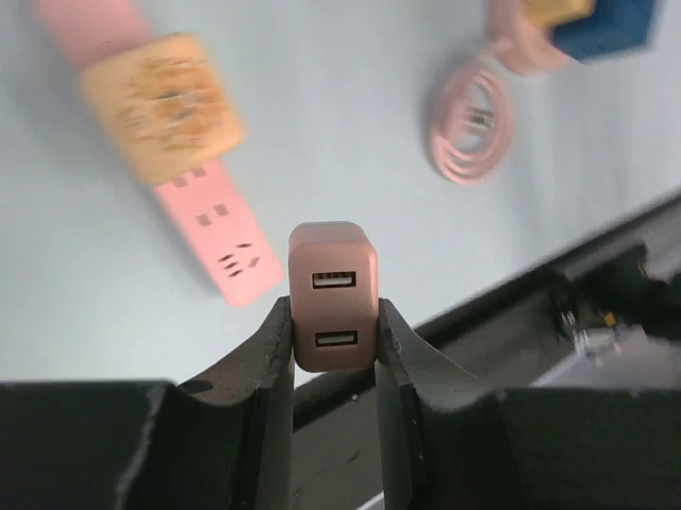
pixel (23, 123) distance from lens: 23.2 centimetres
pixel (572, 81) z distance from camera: 45.3 centimetres
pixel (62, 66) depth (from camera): 23.5 centimetres
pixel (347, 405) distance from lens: 38.2 centimetres
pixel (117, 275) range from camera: 27.0 centimetres
